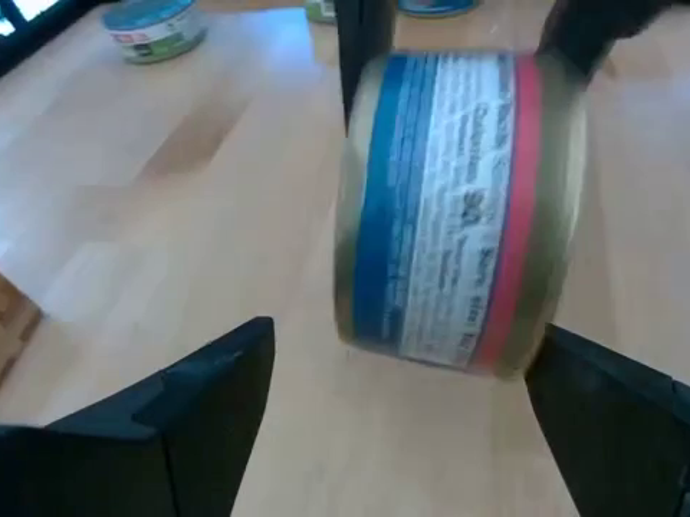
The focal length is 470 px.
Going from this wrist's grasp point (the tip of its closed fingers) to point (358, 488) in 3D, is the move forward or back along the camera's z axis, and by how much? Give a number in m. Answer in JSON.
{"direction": "forward", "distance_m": 0.052}

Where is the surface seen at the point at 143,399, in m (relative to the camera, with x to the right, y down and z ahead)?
(-0.030, 0.021, 0.069)

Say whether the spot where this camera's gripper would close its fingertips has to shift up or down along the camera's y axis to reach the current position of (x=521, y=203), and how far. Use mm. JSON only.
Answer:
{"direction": "up", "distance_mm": 30}

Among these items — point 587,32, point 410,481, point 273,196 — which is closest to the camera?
point 587,32

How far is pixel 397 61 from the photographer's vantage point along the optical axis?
10.3 centimetres

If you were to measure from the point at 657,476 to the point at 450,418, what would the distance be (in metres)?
0.11

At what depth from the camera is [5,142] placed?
0.38m

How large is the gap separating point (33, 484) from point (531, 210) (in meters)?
0.08

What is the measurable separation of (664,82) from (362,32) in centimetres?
26.3

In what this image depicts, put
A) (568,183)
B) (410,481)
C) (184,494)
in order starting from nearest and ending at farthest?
(184,494), (568,183), (410,481)

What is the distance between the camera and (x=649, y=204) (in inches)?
8.90

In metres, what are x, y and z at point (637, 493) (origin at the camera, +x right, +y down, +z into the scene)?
(0.043, 0.035, 0.067)

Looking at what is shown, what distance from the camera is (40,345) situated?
0.23m

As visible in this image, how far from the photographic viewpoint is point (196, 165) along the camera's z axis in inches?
12.26

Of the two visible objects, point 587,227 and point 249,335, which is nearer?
point 249,335

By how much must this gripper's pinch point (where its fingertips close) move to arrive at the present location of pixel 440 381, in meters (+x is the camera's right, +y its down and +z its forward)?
(0.026, 0.029, 0.074)

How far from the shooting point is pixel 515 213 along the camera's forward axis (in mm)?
84

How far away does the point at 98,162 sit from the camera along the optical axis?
33.4 centimetres

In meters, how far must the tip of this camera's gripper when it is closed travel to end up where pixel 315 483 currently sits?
0.09

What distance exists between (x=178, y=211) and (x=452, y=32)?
0.871 ft

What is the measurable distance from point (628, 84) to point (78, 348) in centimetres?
35.6

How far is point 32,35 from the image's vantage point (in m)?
0.51

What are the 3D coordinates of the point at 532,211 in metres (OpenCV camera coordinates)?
(0.034, -0.008, 0.083)

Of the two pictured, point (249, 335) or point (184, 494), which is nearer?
point (184, 494)

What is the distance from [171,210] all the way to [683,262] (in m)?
0.27

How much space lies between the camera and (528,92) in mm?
90

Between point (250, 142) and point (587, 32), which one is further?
point (250, 142)
